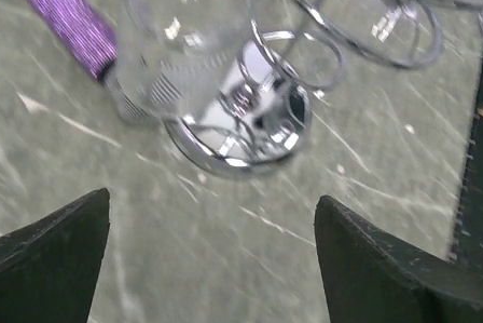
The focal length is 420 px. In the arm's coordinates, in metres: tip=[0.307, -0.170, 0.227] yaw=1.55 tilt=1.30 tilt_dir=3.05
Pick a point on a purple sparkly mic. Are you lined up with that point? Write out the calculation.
Purple sparkly mic: at (86, 35)
Spot straight below the gripper: (161, 279)
Gap right in the picture ≈ -0.082 m
Gap up in the picture ≈ 0.195 m
Picture right, in the arm's axes = (cos(yaw), sin(yaw)) = (cos(1.55), sin(1.55)) = (0.021, 1.000)
Picture up, in the arm's axes = (-sin(yaw), cos(yaw)) = (-1.000, 0.021)
Move = gap right × picture right + gap up × picture up = -0.082 × (0.021, 1.000) + 0.195 × (-1.000, 0.021) = (-0.197, -0.078) m
Goal = tip + move = (0.307, -0.170) + (-0.197, -0.078) = (0.110, -0.248) m
Length of the move = √((-0.197)² + (-0.078)²) = 0.212 m
Lined up (within 0.02 m)? 0.212 ≥ 0.02, so no
